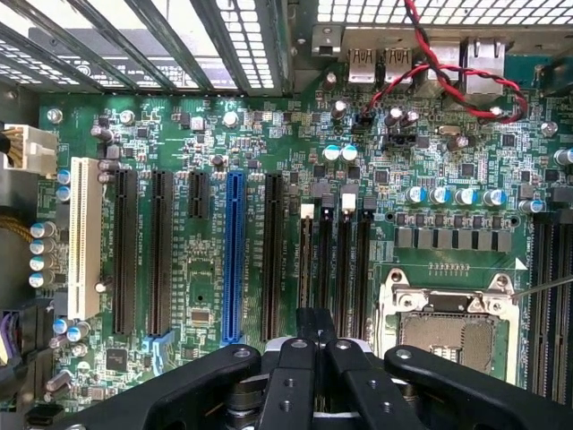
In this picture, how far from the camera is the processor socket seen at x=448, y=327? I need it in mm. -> 189
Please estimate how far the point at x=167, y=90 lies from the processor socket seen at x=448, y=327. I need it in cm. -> 19.9
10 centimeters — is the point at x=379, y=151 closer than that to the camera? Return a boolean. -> False
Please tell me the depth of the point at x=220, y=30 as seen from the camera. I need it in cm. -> 12.3
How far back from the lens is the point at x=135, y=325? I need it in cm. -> 19.9
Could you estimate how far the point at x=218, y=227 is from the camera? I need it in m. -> 0.197
